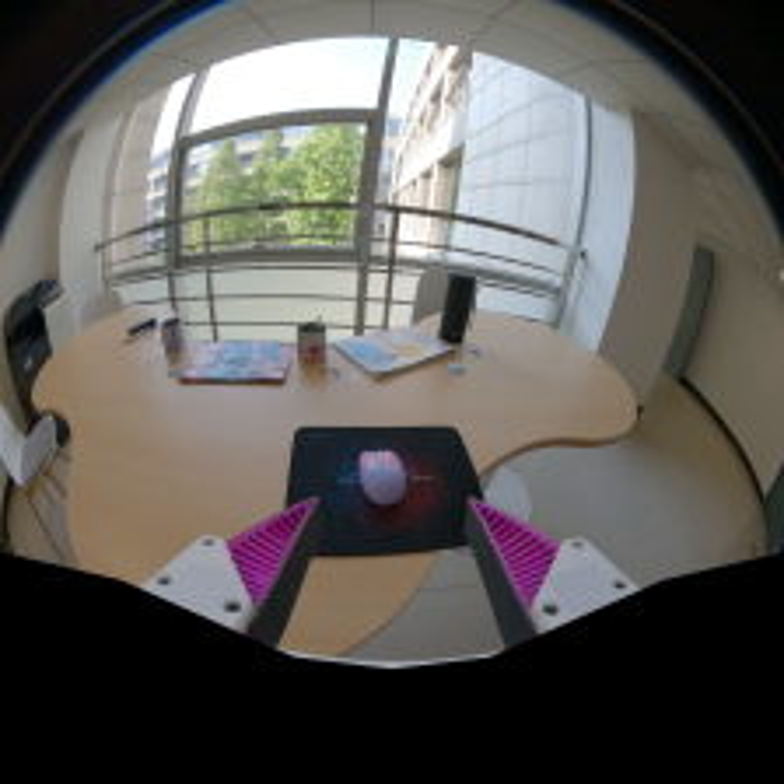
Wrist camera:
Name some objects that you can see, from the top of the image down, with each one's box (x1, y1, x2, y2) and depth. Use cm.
white chair: [410, 266, 448, 326], 154.9 cm
black cylindrical speaker: [441, 273, 476, 343], 83.2 cm
metal can: [161, 318, 186, 360], 69.0 cm
mug: [298, 322, 326, 364], 68.5 cm
colorful magazine: [332, 326, 455, 374], 79.1 cm
colorful magazine: [178, 340, 294, 382], 70.8 cm
black mouse pad: [287, 427, 483, 556], 48.5 cm
white computer mouse: [360, 452, 406, 504], 40.9 cm
white chair: [483, 466, 532, 522], 137.4 cm

